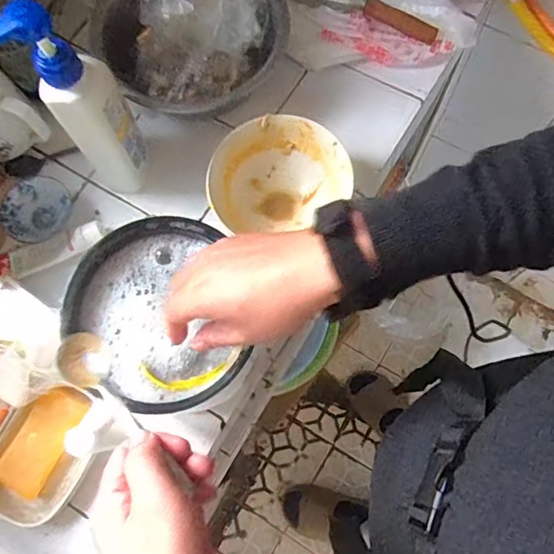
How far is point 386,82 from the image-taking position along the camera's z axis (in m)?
0.640

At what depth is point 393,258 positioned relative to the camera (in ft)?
0.969

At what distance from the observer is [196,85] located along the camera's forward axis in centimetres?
61.9

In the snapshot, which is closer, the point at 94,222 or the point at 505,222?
the point at 505,222

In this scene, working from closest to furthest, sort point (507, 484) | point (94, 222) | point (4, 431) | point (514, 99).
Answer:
1. point (507, 484)
2. point (4, 431)
3. point (94, 222)
4. point (514, 99)

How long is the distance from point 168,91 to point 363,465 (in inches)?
42.32

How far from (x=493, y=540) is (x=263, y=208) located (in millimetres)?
405

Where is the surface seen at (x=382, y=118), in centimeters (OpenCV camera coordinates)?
(13.4, -20.1, 63.0)

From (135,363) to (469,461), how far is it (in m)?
0.280

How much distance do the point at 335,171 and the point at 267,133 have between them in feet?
0.285

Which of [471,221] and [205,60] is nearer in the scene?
[471,221]

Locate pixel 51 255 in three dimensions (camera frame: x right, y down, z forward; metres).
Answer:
(-0.263, -0.025, 0.575)

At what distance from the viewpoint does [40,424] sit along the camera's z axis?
51.2 centimetres

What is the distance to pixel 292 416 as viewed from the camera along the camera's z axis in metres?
1.363

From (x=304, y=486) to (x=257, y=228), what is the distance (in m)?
0.975

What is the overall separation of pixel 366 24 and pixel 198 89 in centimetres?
23.0

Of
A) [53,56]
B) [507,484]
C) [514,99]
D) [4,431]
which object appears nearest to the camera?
[507,484]

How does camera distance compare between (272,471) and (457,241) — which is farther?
(272,471)

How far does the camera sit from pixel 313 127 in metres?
0.537

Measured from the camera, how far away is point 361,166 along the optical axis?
0.608 meters

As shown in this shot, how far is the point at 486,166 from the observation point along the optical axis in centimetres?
28.3

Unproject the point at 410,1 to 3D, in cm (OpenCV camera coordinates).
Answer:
(17.5, -36.1, 65.4)

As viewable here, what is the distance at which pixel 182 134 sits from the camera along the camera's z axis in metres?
0.640
